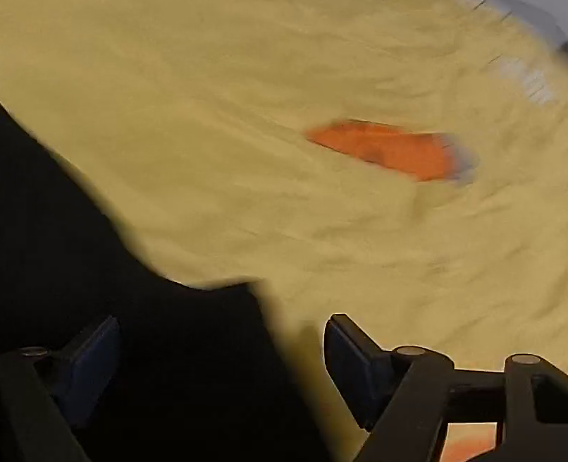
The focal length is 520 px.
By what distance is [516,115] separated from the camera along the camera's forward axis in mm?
330

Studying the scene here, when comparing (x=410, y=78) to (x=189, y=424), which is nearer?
(x=189, y=424)

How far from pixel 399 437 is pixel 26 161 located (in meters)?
0.16

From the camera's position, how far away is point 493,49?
1.323 feet

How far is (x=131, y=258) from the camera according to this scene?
169 millimetres

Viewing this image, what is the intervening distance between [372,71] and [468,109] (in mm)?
66

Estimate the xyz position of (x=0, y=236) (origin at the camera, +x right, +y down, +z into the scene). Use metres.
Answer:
(-0.091, 0.003, 0.154)

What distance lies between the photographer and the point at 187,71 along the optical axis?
0.817 ft

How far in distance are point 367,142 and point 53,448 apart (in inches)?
8.57

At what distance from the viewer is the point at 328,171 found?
23.0 cm

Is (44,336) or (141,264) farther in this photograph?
(141,264)

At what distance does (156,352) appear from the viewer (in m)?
0.14

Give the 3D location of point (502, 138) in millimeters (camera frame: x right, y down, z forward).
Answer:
(135, -55, 302)

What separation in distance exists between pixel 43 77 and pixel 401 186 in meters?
0.17

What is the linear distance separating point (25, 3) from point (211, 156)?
0.499 feet

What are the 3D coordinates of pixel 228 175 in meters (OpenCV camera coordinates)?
(-0.022, -0.022, 0.210)

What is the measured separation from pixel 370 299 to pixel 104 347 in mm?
104

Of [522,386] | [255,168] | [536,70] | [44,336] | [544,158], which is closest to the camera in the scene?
[522,386]

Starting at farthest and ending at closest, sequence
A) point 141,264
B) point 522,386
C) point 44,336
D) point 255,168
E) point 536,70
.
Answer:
point 536,70 > point 255,168 > point 141,264 > point 44,336 > point 522,386

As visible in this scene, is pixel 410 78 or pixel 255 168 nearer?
pixel 255 168

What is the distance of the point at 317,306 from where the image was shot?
18.2 centimetres

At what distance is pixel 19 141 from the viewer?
183mm

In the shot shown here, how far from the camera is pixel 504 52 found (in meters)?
0.41
